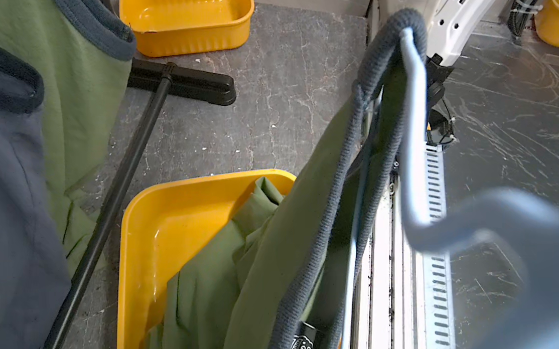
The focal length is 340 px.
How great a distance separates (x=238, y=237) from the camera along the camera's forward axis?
0.448 meters

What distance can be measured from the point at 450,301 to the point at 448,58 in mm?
303

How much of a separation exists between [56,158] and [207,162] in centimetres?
24.6

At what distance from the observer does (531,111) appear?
0.651 meters

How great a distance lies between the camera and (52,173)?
0.337 metres

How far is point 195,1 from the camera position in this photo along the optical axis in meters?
0.742

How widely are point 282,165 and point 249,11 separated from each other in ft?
0.942

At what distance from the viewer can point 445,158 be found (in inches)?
23.04

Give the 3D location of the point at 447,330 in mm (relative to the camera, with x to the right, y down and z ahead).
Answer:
(222, 196, 441)

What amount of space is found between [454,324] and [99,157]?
492mm

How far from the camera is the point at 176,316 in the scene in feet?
1.175

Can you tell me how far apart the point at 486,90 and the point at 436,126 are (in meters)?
0.145

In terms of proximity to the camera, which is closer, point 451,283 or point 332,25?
point 451,283

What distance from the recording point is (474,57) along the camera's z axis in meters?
0.714

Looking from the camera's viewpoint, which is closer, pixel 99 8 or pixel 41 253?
pixel 99 8

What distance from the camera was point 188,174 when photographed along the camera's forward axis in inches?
21.16

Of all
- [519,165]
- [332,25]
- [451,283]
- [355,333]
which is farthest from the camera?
[332,25]

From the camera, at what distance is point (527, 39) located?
2.453 feet

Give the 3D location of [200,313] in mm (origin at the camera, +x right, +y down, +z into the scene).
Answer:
(-86, 140, 346)

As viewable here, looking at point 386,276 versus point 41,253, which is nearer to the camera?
point 41,253

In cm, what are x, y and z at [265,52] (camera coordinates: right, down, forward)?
(-3.0, -22.0, 69.0)

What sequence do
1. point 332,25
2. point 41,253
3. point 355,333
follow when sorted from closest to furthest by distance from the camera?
point 41,253 → point 355,333 → point 332,25

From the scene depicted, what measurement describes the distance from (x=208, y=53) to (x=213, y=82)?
0.369ft
